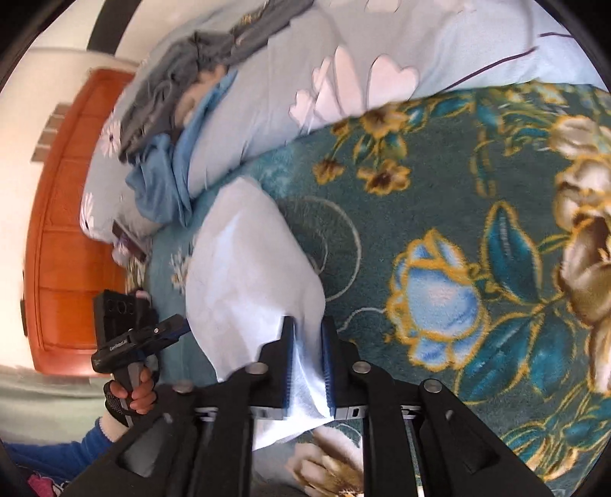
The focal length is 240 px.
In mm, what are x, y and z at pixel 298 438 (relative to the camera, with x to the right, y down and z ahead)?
(-6, 163, 174)

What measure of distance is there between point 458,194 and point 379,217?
0.06 m

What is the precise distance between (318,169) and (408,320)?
5.45 inches

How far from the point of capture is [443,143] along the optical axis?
0.12 meters

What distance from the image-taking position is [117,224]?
485 millimetres

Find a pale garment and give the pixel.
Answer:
(248, 268)

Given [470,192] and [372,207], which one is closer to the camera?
[470,192]

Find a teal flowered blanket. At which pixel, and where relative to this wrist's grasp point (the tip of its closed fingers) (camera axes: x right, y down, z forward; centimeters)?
[439, 184], offset (8.3, -8.6, -0.6)

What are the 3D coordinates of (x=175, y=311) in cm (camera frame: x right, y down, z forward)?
(-24.9, 9.2, 39.7)

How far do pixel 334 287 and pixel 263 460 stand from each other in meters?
0.23

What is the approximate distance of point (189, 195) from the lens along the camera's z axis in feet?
1.09

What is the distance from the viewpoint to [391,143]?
145mm

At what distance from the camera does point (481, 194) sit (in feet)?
0.34

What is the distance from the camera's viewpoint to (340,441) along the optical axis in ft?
0.48

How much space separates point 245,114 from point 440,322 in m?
0.27

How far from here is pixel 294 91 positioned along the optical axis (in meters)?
0.17

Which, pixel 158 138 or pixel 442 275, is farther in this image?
pixel 158 138

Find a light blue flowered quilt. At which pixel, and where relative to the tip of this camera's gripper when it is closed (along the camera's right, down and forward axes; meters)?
[267,96], offset (-0.039, -0.209, 0.066)

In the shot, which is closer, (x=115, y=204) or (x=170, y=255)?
(x=170, y=255)

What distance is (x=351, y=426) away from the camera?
0.14m
